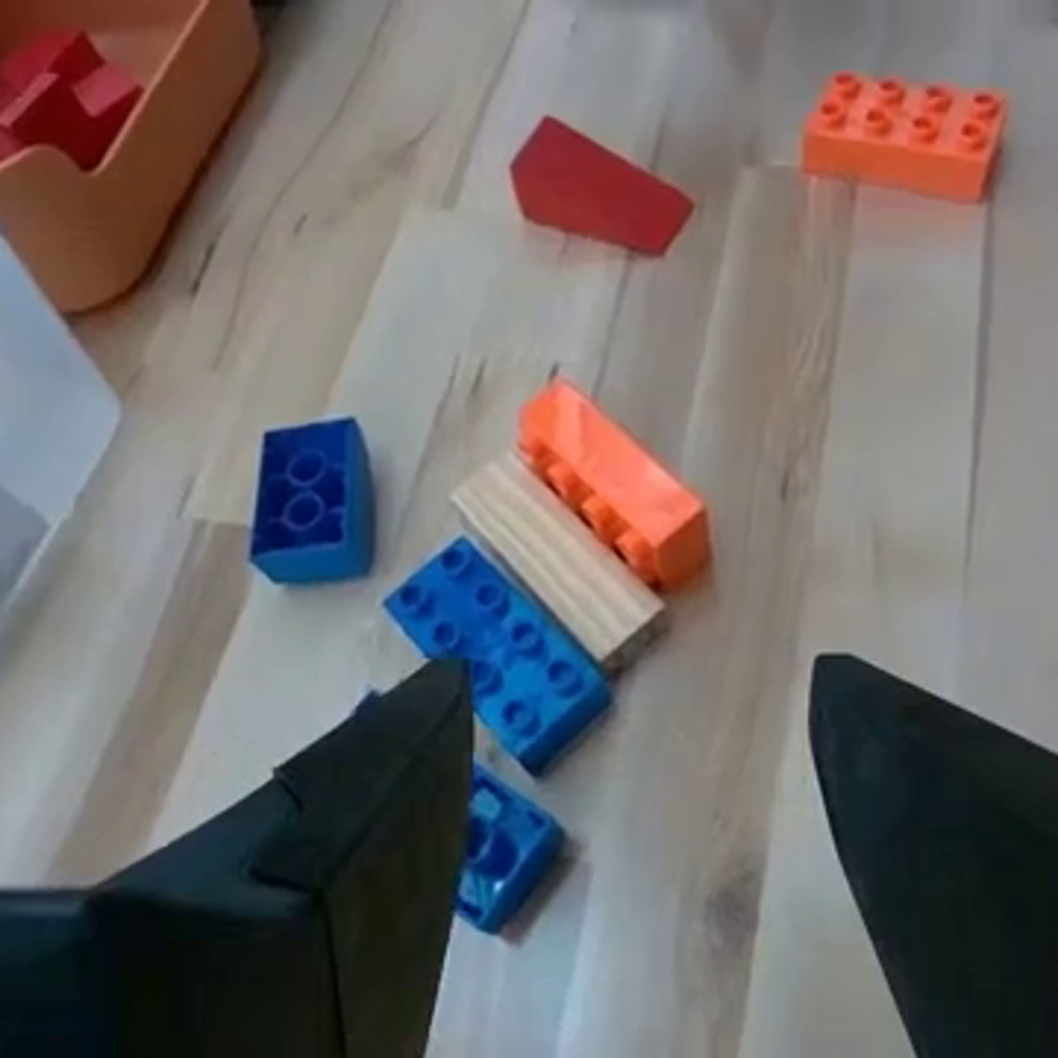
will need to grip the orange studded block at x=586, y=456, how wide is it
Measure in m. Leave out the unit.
0.026
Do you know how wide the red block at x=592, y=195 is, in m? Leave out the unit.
0.034
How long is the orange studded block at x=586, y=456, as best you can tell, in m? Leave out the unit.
0.073
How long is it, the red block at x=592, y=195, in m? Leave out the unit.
0.064
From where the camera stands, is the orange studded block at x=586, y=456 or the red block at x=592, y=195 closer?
orange studded block
